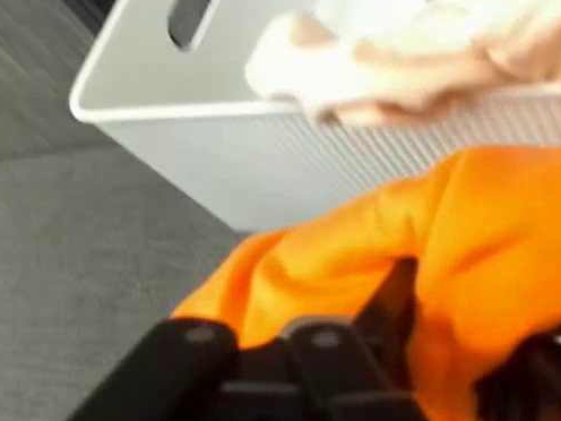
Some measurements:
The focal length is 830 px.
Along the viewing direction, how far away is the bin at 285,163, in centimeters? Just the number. 43.1
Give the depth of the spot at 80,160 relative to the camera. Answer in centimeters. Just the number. 190.1
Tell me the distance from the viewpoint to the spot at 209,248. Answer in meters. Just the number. 1.553
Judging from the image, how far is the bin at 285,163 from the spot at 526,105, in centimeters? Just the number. 14.4
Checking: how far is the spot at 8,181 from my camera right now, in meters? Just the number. 1.997
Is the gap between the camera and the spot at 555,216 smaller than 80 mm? No.
